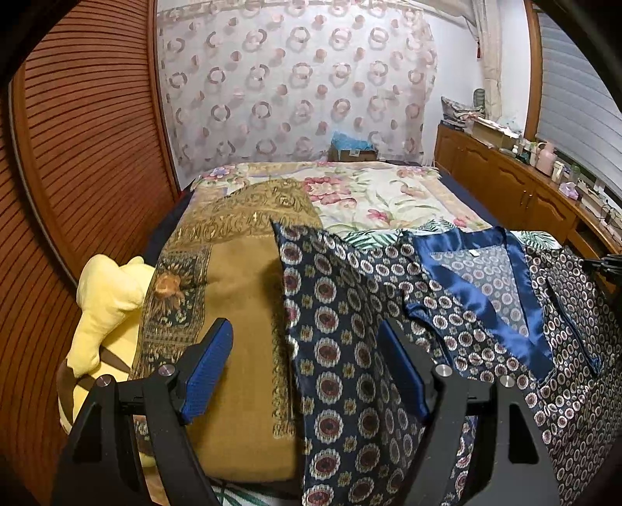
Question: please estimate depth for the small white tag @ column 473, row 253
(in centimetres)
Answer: 26.9 cm, roughly.

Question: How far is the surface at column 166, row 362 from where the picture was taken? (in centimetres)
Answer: Roughly 12.9 cm from the viewpoint.

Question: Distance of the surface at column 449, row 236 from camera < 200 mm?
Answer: no

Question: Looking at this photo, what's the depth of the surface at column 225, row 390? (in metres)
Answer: That's 0.110 m.

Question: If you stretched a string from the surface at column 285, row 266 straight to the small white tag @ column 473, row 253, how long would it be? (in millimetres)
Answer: Straight line: 274 mm.

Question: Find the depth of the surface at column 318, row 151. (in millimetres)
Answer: Estimated at 1809 mm.

